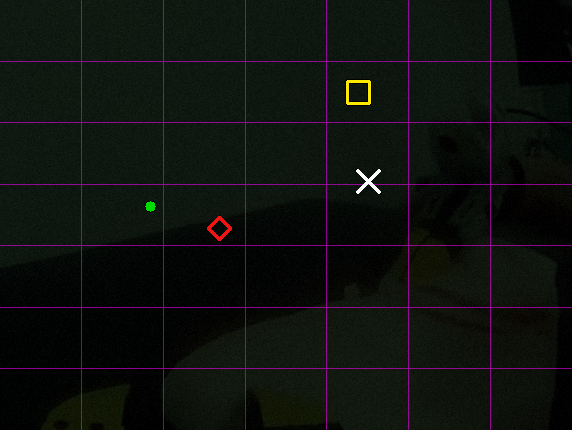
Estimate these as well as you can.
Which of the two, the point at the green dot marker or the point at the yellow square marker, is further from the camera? point at the yellow square marker
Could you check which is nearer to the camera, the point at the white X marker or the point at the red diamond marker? point at the red diamond marker
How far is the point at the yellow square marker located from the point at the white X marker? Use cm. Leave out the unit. 25.3
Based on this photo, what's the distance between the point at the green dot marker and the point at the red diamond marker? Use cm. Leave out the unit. 11.5
